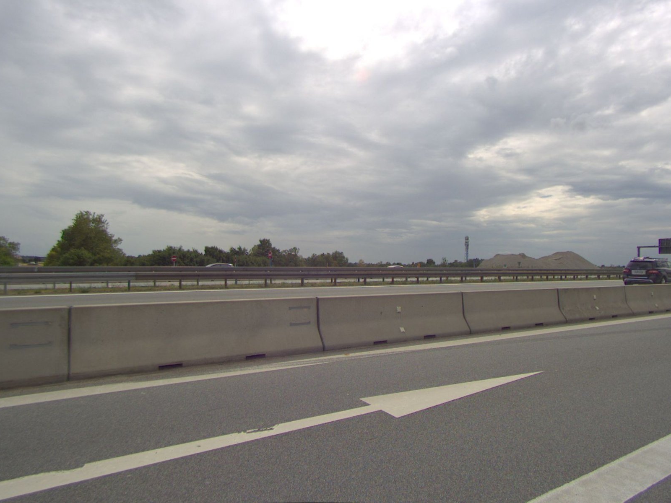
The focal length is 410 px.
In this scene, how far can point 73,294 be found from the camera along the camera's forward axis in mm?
12869

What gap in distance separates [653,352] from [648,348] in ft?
1.47

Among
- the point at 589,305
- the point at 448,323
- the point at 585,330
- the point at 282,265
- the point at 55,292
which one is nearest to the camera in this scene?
the point at 448,323

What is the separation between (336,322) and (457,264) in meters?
25.6

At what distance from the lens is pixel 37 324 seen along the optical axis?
15.1 feet

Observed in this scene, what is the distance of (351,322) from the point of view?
7067 millimetres

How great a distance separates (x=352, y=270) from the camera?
72.4ft

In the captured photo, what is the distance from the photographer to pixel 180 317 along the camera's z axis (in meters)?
5.56

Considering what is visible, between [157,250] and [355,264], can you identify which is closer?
[355,264]

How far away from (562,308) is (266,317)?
8.01m

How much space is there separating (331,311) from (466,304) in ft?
11.2

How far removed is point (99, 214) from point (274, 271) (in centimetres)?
5602

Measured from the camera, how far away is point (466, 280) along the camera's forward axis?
82.0ft

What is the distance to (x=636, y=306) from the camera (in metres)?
12.7

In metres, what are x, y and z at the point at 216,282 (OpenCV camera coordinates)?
(-5.71, 1.41, 19.50)

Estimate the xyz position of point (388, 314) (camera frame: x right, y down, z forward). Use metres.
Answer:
(0.96, 1.10, 7.58)

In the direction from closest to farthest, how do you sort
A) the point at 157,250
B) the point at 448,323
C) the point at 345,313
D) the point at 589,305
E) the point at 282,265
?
1. the point at 345,313
2. the point at 448,323
3. the point at 589,305
4. the point at 282,265
5. the point at 157,250

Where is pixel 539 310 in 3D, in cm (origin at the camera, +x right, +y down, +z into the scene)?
(486, 136, 1008)

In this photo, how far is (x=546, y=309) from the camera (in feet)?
33.9

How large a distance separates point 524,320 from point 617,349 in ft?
8.53

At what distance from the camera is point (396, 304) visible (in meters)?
7.65

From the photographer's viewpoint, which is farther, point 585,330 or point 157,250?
point 157,250

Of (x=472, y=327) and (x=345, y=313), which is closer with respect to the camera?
(x=345, y=313)
